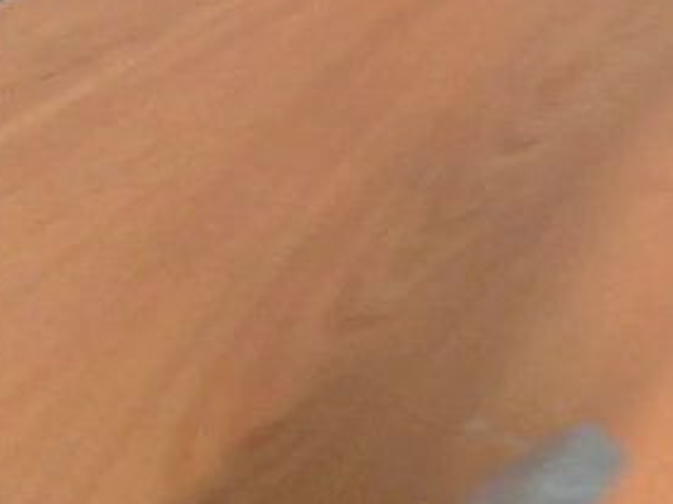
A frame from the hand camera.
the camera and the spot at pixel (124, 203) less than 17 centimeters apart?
No
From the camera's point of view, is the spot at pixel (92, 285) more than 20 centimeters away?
Yes
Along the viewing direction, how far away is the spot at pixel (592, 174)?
45.8 centimeters
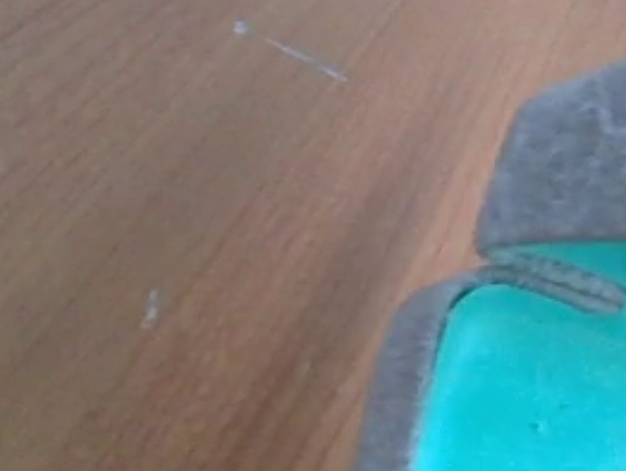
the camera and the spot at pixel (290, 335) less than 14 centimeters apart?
No
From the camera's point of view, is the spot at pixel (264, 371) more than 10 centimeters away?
Yes
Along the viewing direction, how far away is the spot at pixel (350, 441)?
20.5 centimeters
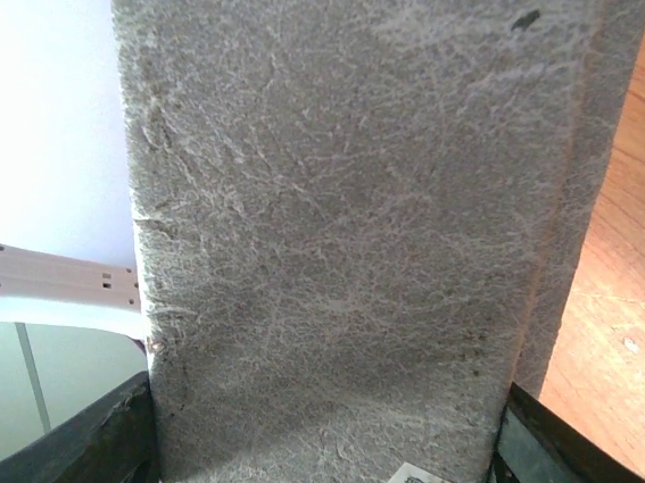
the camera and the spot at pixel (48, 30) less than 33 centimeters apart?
No
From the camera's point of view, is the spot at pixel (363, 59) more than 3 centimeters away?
Yes
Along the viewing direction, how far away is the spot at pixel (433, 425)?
8.0 centimeters
